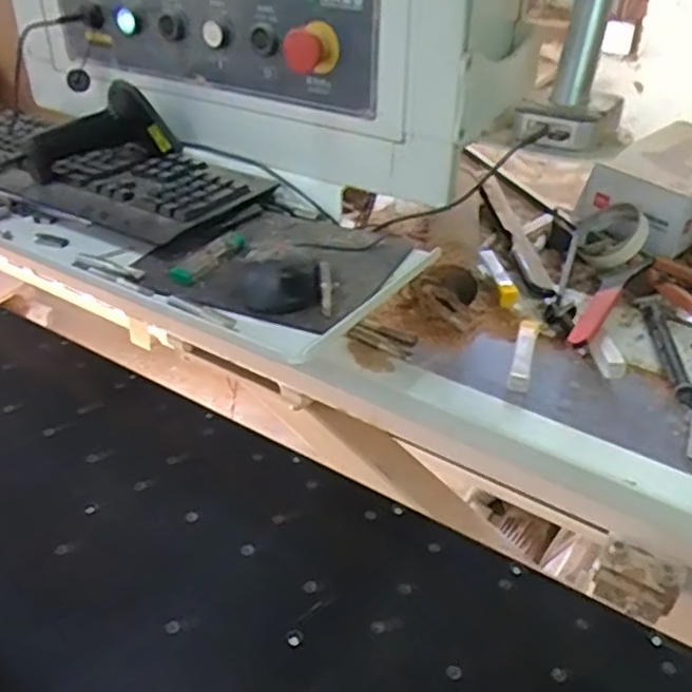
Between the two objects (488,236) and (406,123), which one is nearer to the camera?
(406,123)

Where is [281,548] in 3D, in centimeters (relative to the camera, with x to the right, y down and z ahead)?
(-6.1, 18.9, 67.8)

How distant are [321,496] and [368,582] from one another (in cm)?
11.2

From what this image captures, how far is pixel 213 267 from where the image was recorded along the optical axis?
64.9 centimetres

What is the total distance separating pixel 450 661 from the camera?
1.934 ft

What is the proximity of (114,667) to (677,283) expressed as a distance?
65.9cm

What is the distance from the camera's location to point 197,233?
2.251 feet

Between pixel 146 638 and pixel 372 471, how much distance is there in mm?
710

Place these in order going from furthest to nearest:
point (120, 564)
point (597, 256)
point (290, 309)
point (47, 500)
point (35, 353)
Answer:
point (35, 353) → point (597, 256) → point (47, 500) → point (120, 564) → point (290, 309)

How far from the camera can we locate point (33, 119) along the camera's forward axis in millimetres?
905

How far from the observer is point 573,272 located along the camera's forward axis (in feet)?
2.674

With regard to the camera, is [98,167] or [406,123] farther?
[98,167]

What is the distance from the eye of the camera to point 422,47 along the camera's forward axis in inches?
24.70

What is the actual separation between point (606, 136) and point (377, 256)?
23.0 centimetres

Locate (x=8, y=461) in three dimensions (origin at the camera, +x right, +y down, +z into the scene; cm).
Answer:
(-36.1, 12.4, 77.8)

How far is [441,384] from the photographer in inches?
26.18

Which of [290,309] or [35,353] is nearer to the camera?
[290,309]

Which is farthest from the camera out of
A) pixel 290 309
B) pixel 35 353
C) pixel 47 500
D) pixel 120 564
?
pixel 35 353

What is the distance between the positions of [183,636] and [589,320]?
0.460m

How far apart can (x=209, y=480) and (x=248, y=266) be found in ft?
0.857

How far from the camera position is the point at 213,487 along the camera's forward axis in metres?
0.747

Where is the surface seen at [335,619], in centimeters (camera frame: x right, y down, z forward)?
(-0.9, 23.3, 61.9)

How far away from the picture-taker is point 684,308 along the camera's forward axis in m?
0.751
